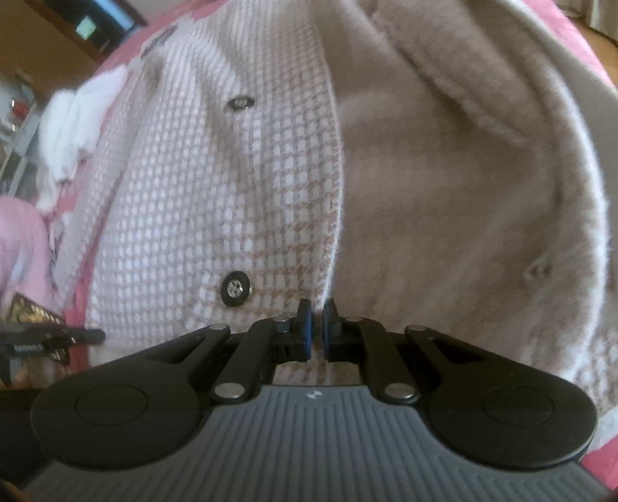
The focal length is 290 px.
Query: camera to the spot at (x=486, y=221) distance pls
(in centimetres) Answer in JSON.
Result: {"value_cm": 14.6}
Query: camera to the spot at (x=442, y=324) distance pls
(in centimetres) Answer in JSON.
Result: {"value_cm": 13.9}
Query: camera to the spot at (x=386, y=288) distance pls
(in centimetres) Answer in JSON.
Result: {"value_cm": 15.9}
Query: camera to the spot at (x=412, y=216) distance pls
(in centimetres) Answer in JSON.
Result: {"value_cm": 16.5}
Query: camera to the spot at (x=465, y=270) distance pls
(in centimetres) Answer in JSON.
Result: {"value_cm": 14.3}
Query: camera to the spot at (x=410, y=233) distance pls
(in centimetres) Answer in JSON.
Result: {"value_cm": 16.3}
